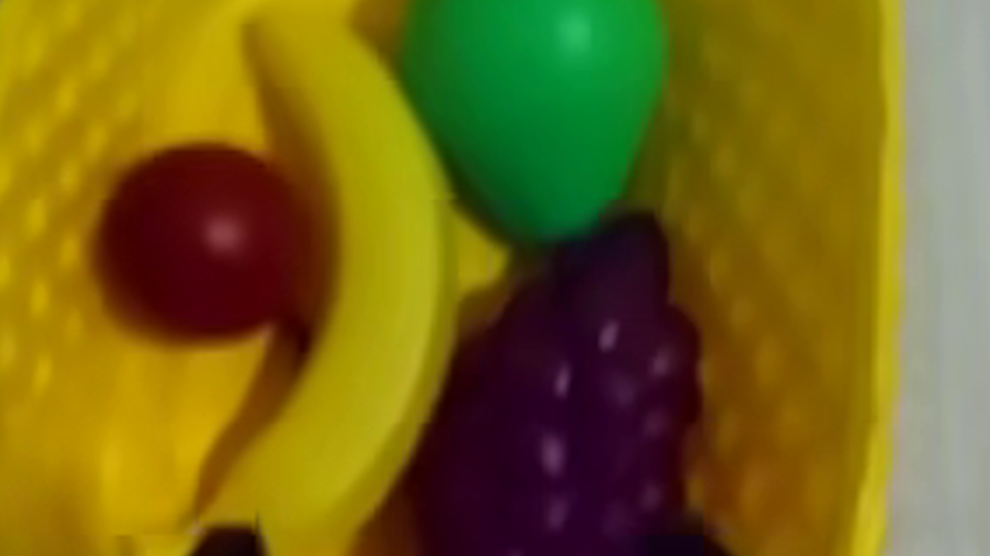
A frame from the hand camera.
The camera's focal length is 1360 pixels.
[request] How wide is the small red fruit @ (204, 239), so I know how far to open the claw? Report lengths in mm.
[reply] 50 mm
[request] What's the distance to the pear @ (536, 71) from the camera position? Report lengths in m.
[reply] 0.327 m
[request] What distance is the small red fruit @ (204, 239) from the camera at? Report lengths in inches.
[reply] 12.4 in
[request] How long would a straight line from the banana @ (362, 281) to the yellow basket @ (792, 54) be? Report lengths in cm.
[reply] 11.5 cm
